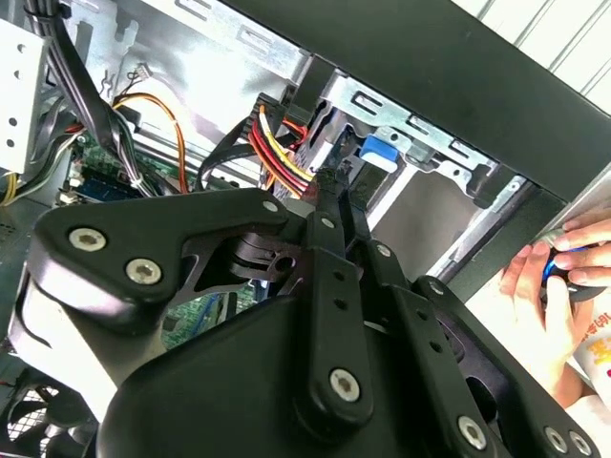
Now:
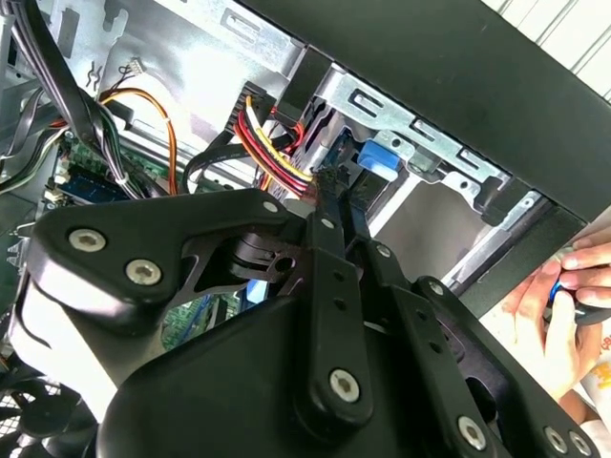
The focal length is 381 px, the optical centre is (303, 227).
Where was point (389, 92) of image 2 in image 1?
[387, 92]
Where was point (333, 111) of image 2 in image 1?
[335, 109]
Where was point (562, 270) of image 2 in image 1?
[554, 251]
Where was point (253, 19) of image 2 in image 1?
[265, 33]
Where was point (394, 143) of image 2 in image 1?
[393, 137]
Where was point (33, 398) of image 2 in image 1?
[57, 391]
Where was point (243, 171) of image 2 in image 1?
[249, 168]
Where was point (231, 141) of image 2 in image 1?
[238, 141]
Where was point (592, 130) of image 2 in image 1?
[568, 119]
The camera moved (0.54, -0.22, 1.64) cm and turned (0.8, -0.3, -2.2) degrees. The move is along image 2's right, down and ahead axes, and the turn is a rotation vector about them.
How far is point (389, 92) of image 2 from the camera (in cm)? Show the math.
Match in image 1: (387, 92)
Lens distortion: small
With the camera's turn undone = (387, 92) rotated by (-0.8, 0.3, 2.2) degrees = (394, 101)
Parallax in y = 101 - 92 = 9 px, too small to triangulate
Depth ≈ 12.3 cm
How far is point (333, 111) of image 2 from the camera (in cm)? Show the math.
Match in image 1: (335, 109)
Lens distortion: small
With the camera's turn undone = (335, 109) rotated by (-0.8, 0.3, 2.2) degrees = (341, 116)
Parallax in x = 341 - 333 = 8 px, too small to triangulate
Depth ≈ 18.7 cm
